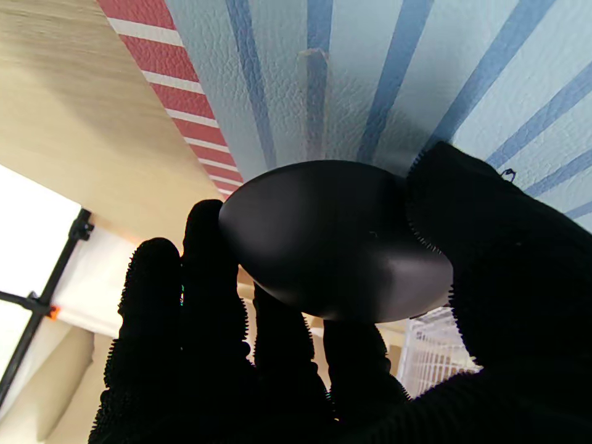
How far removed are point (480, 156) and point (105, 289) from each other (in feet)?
2.28

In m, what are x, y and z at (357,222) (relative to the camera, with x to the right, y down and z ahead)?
(0.018, 0.000, 0.096)

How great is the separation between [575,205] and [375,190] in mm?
72

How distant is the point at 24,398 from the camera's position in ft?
1.95

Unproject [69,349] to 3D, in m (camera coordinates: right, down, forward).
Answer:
(-0.407, 0.231, 0.617)

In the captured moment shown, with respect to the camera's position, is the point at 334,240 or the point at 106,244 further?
the point at 106,244

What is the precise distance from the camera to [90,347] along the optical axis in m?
0.62

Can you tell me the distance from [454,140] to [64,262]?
749 mm

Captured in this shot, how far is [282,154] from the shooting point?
0.452ft

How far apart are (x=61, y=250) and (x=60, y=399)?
0.27 m

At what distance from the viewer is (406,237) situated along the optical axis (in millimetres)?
97

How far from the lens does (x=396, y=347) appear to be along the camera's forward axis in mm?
544

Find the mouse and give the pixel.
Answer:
[330, 237]

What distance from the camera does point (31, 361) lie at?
614mm

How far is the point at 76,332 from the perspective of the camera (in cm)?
62.7

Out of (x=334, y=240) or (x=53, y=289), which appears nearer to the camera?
(x=334, y=240)

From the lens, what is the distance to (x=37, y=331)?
63.0 cm
